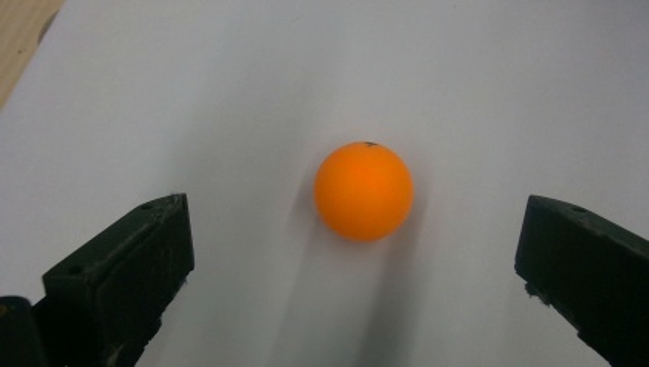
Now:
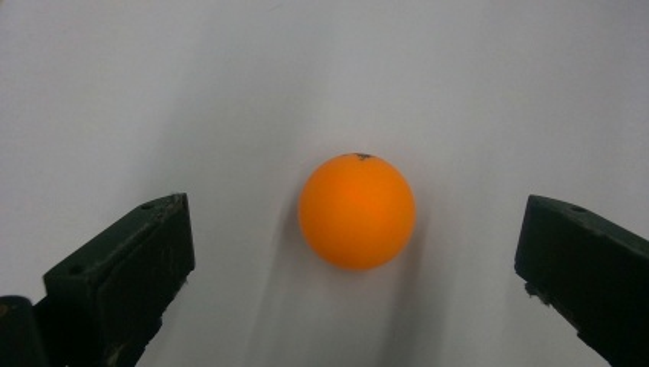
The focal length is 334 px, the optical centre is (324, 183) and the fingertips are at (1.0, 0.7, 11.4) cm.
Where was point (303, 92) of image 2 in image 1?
[318, 91]
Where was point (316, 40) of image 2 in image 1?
[331, 46]
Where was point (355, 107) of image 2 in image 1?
[365, 105]
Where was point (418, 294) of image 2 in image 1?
[414, 270]
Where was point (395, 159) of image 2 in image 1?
[399, 148]
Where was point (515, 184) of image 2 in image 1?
[512, 177]
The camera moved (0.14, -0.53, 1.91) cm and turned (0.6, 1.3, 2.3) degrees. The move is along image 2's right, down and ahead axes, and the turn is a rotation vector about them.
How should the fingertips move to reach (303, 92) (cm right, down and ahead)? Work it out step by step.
Match in image 1: (318, 91)
Lens distortion: small
Corrected for the turn = (318, 91) rotated by (-0.6, -1.3, -2.3) degrees = (307, 95)
Shift in x = 307 - 303 = 4 px, too small to triangulate
Depth ≈ 16.0 cm
Right of the camera = (x - centre x) · depth / focal length = (303 - 324) · 16.0 / 334 = -1.0 cm
Down from the camera = (y - centre y) · depth / focal length = (92 - 183) · 16.0 / 334 = -4.4 cm
From the fingertips = (right, down, depth) - fingertips = (-1.0, -4.4, 16.0) - (1.0, 0.7, 11.4) = (-2.0, -5.1, 4.6) cm
Would closing now pinch that exact spot? no
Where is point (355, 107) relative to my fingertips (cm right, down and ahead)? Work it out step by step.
Match in image 1: (365, 105)
Lens distortion: small
Corrected for the turn = (365, 105) rotated by (-0.6, -1.3, -2.3) degrees = (354, 107)
Shift in x = 354 - 355 = -1 px, too small to triangulate
Depth ≈ 15.5 cm
Right of the camera = (x - centre x) · depth / focal length = (355 - 324) · 15.5 / 334 = 1.4 cm
Down from the camera = (y - centre y) · depth / focal length = (107 - 183) · 15.5 / 334 = -3.5 cm
From the fingertips = (right, down, depth) - fingertips = (1.4, -3.5, 15.5) - (1.0, 0.7, 11.4) = (0.4, -4.2, 4.1) cm
Would closing now pinch that exact spot? no
